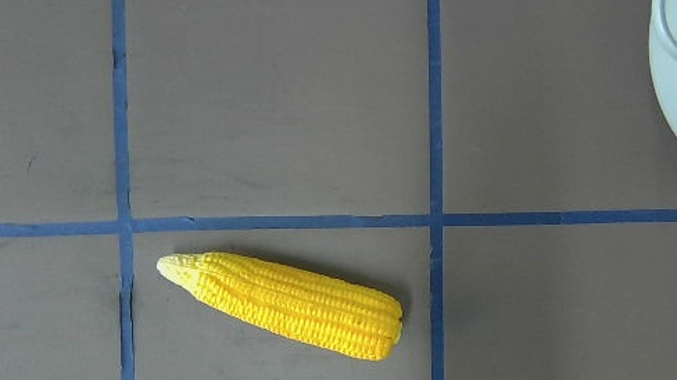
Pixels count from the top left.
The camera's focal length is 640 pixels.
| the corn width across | 4.7 centimeters |
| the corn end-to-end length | 18.4 centimeters |
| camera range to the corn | 45.2 centimeters |
